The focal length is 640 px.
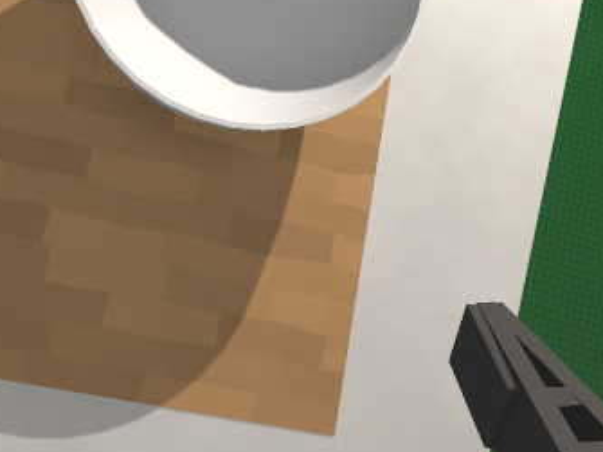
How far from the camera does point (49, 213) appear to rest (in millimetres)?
362

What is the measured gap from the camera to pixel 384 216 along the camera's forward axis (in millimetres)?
427

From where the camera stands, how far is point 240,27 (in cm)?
40.0

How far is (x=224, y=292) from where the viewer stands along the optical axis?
15.41 inches

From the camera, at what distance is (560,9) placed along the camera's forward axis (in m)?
0.478

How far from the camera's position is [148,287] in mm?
378

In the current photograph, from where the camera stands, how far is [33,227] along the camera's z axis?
359mm
